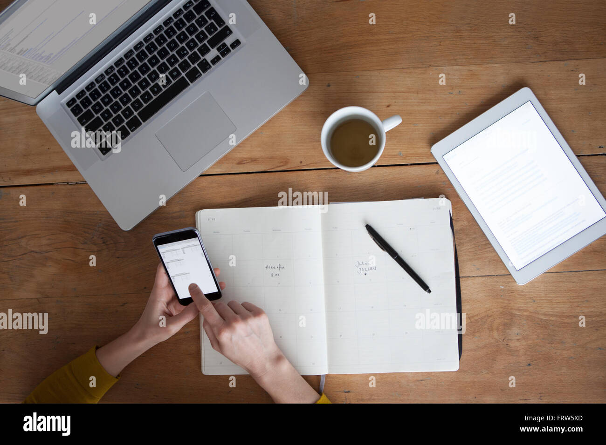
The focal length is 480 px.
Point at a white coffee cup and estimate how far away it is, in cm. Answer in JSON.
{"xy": [356, 115], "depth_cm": 66.4}
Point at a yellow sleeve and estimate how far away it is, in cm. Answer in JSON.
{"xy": [74, 382], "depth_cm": 68.6}
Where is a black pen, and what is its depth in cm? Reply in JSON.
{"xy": [396, 257], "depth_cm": 69.1}
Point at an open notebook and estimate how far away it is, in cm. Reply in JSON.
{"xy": [341, 284], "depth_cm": 70.2}
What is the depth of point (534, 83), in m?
0.70
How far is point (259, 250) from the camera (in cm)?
70.7
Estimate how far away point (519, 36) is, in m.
0.70
